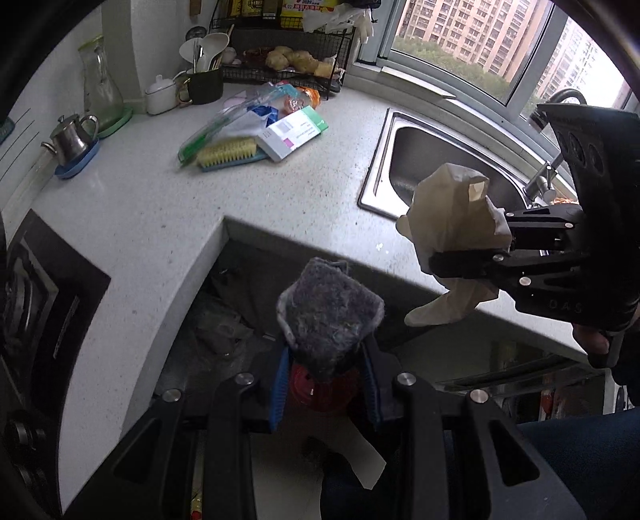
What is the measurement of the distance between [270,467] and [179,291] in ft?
2.84

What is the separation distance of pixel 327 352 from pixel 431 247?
103mm

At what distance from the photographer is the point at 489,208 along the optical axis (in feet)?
0.36

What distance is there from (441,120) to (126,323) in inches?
32.29

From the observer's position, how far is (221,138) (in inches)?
11.26

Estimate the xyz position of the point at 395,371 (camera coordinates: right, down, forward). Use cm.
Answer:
(2.5, 3.7, 7.9)

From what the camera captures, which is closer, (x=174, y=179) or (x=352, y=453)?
(x=174, y=179)

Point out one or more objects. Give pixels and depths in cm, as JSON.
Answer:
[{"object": "box", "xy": [296, 132], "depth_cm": 32.8}, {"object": "white speckled counter", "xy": [160, 208], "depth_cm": 25.2}]

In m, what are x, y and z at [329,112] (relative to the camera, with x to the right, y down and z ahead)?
(0.013, -0.322, 0.427)

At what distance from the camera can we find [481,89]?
0.49 metres

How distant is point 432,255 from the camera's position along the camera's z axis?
0.15 meters

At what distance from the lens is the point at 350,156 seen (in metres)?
0.36

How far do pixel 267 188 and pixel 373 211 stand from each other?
0.456 ft

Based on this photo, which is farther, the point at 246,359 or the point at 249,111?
the point at 246,359

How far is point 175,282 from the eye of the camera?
217mm

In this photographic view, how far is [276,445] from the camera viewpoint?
0.73 meters

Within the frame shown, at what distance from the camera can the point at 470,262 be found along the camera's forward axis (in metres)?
0.13

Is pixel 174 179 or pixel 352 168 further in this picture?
pixel 352 168
